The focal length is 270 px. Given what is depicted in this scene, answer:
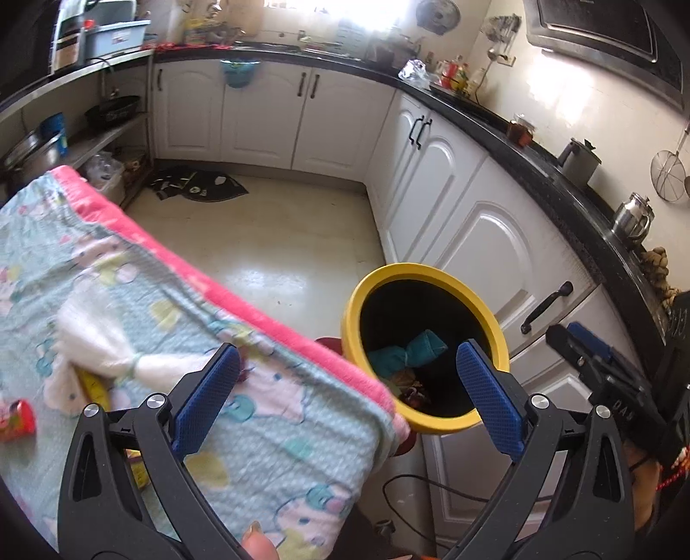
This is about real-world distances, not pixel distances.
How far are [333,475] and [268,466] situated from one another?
51mm

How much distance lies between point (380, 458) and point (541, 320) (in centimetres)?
34.2

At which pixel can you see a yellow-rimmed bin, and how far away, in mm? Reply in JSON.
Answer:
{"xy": [491, 318], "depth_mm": 400}

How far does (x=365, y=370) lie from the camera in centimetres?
28.8

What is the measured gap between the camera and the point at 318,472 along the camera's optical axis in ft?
0.54

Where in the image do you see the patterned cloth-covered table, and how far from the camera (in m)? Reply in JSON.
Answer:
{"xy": [142, 302], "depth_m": 0.211}

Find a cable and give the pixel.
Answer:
(446, 488)

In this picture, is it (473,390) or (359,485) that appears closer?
(473,390)

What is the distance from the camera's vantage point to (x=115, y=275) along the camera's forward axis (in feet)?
0.70

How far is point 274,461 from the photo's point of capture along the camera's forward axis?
0.534 ft

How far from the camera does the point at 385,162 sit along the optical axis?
1.15 m

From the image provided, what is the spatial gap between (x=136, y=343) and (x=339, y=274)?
0.93 m

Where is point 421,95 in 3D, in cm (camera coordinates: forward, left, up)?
(76.8, -27.6, 64.3)

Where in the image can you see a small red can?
(15, 420)

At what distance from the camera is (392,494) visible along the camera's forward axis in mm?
559

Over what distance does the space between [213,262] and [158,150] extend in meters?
0.88

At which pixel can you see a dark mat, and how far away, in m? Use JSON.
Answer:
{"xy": [198, 187], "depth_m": 1.203}

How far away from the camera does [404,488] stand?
1.886 ft

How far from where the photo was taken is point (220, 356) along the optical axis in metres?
0.09

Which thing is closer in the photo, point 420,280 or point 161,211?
point 420,280

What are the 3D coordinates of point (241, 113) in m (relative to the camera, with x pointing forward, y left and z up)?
(1.076, 0.513, 0.805)

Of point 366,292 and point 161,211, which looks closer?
point 366,292
